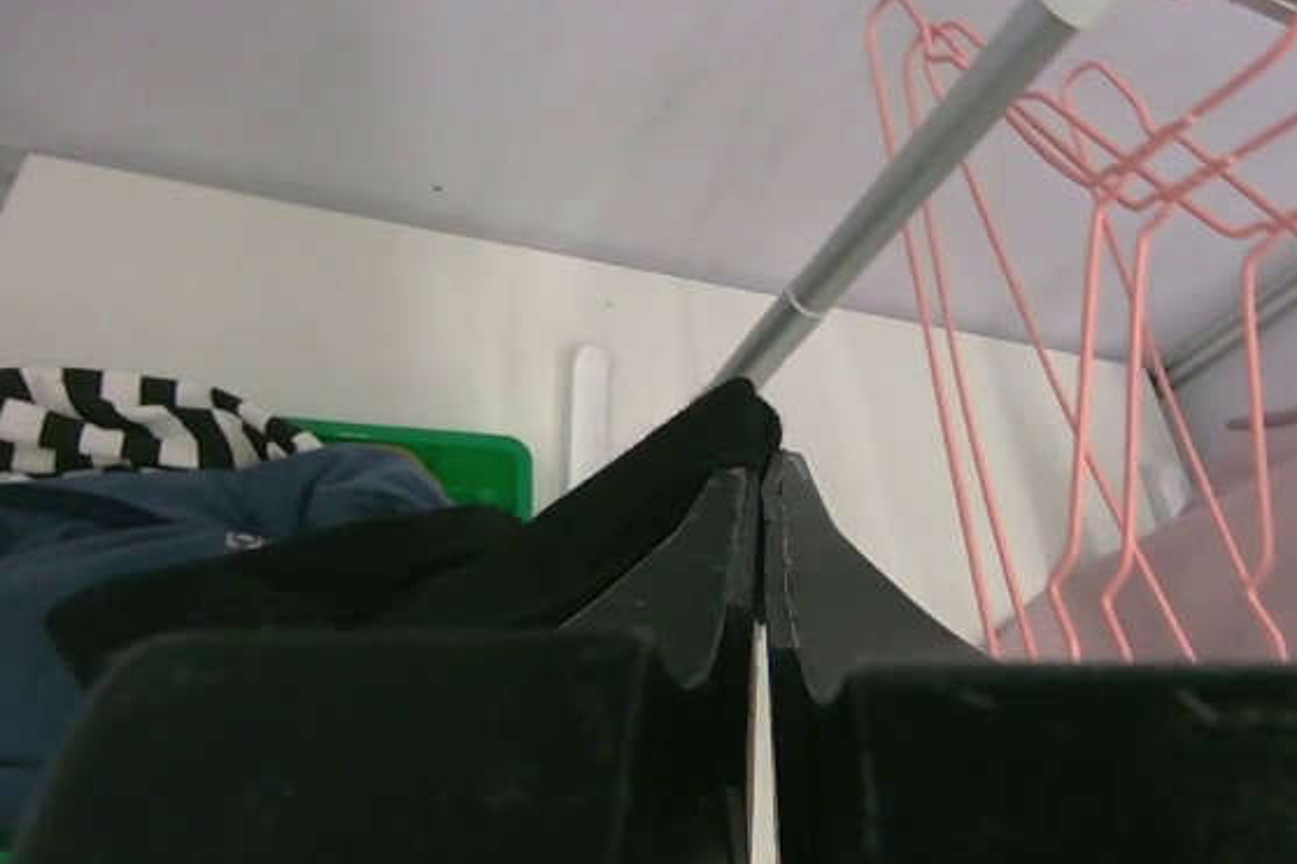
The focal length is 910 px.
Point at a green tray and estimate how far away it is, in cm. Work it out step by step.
Position in the image: (478, 466)
Endpoints: (304, 427), (531, 481)
Span in the image = sqrt((531 - 304)^2 + (481 - 427)^2) = 233 px
Physical span: about 14.5 cm
Distance = focal length * physical span / span in the image = 910 * 14.5 / 233 = 56.6 cm
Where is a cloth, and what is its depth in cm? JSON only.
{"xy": [75, 534], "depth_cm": 47.4}
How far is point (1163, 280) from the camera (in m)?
0.963
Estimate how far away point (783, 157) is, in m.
0.754
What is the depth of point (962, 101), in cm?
30.6
